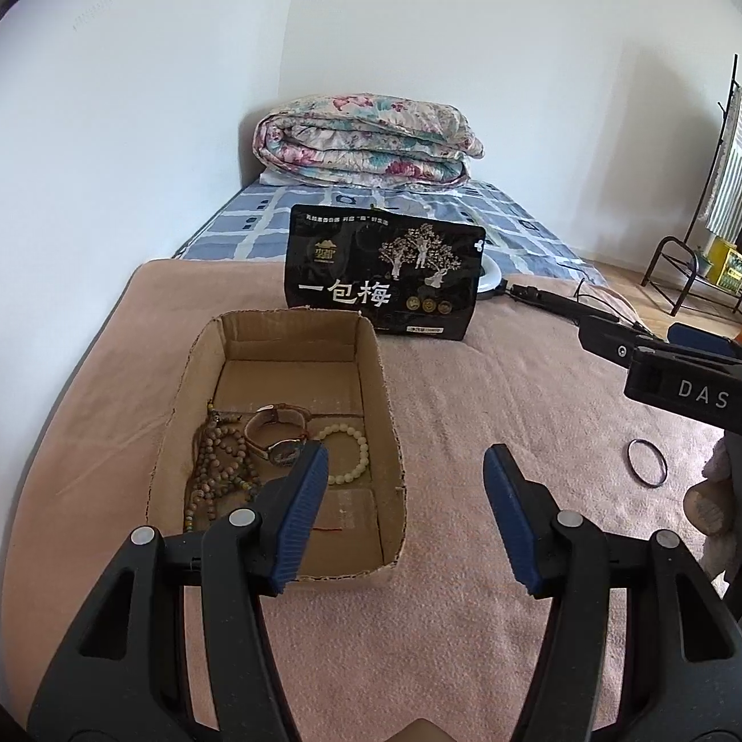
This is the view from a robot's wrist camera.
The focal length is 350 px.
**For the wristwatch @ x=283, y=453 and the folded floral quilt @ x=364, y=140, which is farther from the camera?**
folded floral quilt

